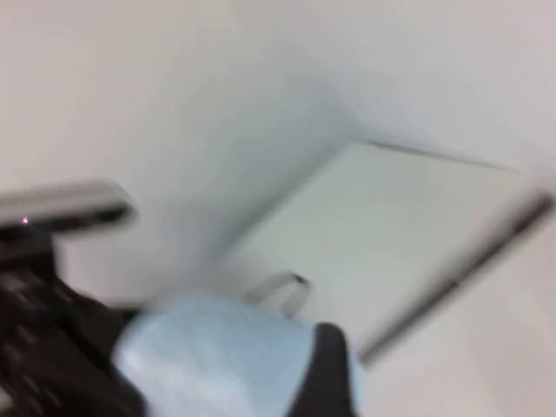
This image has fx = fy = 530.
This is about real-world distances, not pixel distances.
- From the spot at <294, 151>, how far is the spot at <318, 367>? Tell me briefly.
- About 94.4 cm, straight-line.
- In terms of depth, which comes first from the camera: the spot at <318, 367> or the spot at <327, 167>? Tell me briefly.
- The spot at <318, 367> is closer.
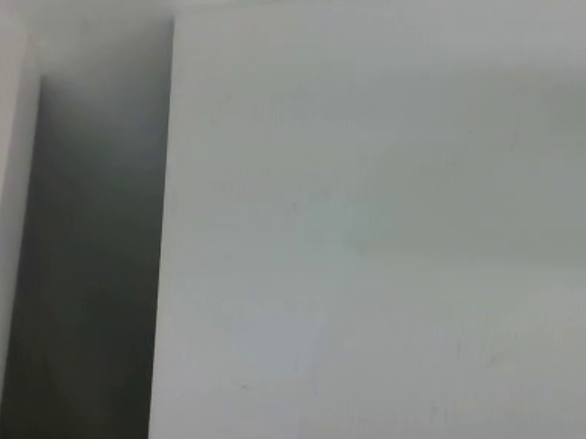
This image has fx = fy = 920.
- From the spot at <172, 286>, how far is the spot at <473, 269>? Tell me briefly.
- About 12.9 cm, straight-line.
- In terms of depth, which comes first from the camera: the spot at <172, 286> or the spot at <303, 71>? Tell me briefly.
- The spot at <172, 286> is closer.
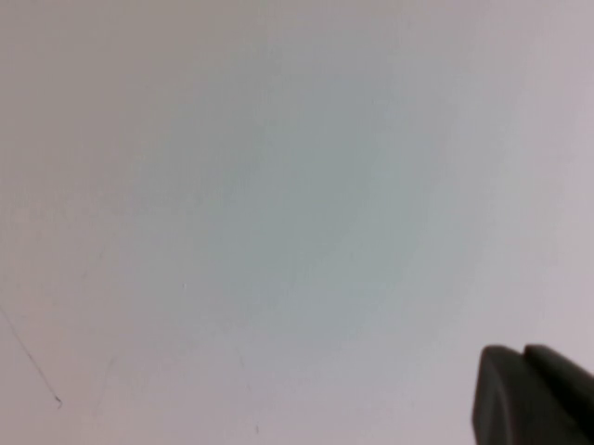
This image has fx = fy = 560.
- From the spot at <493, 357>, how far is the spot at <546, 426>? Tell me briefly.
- About 2.7 cm, straight-line.
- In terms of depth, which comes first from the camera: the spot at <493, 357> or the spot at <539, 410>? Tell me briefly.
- The spot at <539, 410> is closer.
